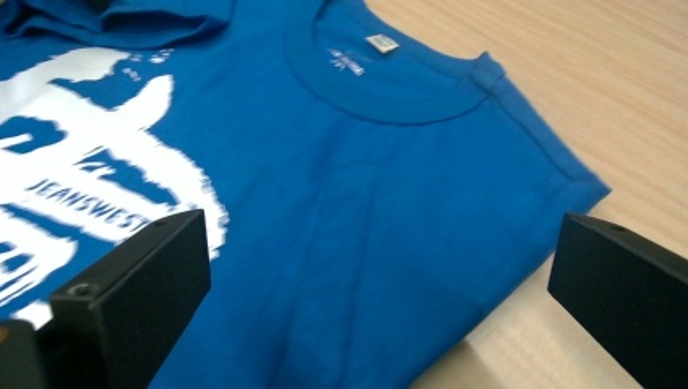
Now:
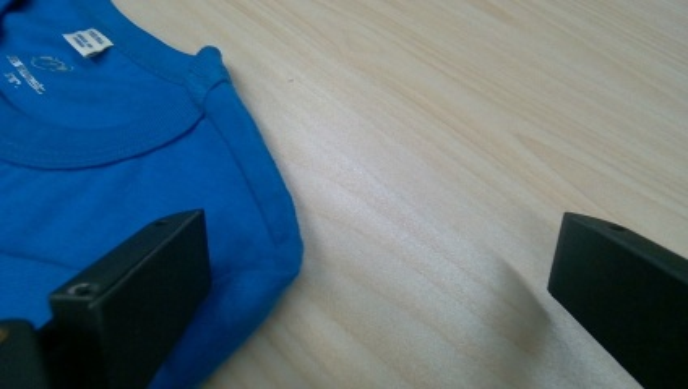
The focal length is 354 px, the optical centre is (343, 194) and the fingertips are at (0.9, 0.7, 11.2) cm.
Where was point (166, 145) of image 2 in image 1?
[460, 115]
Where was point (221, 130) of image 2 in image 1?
[505, 107]
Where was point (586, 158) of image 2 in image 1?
out of view
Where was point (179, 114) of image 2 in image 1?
[462, 95]
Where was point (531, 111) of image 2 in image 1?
out of view
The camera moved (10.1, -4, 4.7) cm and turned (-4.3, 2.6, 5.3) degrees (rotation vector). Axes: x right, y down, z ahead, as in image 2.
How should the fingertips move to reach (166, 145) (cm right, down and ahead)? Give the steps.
Same point in image 1: (460, 115)
Lens distortion: small
Corrected for the turn = (460, 115) rotated by (4.3, -2.6, -5.3) degrees = (436, 78)
Parallax in x = 436 - 166 = 270 px
Pixels from centre = 436 - 343 = 93 px
Depth = (focal length × move right - pixels from centre × move ahead) / parallax = (354 × 10.1 - 93 × 4.7) / 270 = (3575.4 - 437.1) / 270 = 3138.3 / 270 = 11.6 cm
Right of the camera = (x - centre x) × depth / focal length = (166 - 343) × 11.6 / 354 = -5.8 cm
Down from the camera = (y - centre y) × depth / focal length = (145 - 194) × 11.6 / 354 = -1.6 cm
Offset = (right, down, depth) - fingertips = (-5.8, -1.6, 11.6) - (0.9, 0.7, 11.2) = (-6.7, -2.3, 0.4) cm
Is that point where the fingertips would close? no
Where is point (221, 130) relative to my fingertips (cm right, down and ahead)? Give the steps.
Same point in image 1: (505, 107)
Lens distortion: small
Corrected for the turn = (505, 107) rotated by (4.3, -2.6, -5.3) degrees = (480, 66)
Parallax in x = 480 - 221 = 259 px
Pixels from centre = 480 - 343 = 137 px
Depth = (focal length × move right - pixels from centre × move ahead) / parallax = (354 × 10.1 - 137 × 4.7) / 259 = (3575.4 - 643.9) / 259 = 2931.5 / 259 = 11.3 cm
Right of the camera = (x - centre x) × depth / focal length = (221 - 343) × 11.3 / 354 = -3.9 cm
Down from the camera = (y - centre y) × depth / focal length = (130 - 194) × 11.3 / 354 = -2.0 cm
Offset = (right, down, depth) - fingertips = (-3.9, -2.0, 11.3) - (0.9, 0.7, 11.2) = (-4.8, -2.7, 0.1) cm
Is that point where the fingertips would close? no
